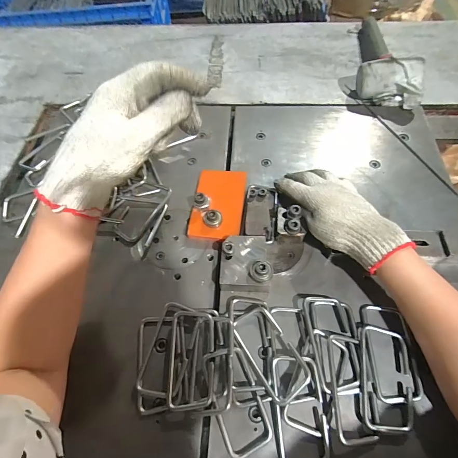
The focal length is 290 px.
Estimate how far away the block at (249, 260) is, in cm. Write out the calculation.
Edges: (246, 235), (246, 291)
Actual size ~ 7.4 cm
Size in pixels = 291 - 235 = 56 px
Distance from the camera = focal length * actual size / size in pixels = 290 * 7.4 / 56 = 38.3 cm
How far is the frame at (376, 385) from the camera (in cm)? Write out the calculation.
Edges: (385, 329), (388, 433)
Actual size ~ 11.6 cm
Size in pixels = sqrt((388 - 385)**2 + (433 - 329)**2) = 104 px
Distance from the camera = focal length * actual size / size in pixels = 290 * 11.6 / 104 = 32.3 cm
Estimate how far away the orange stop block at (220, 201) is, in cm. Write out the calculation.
Edges: (216, 170), (216, 240)
Actual size ~ 10.8 cm
Size in pixels = 240 - 170 = 70 px
Distance from the camera = focal length * actual size / size in pixels = 290 * 10.8 / 70 = 44.7 cm
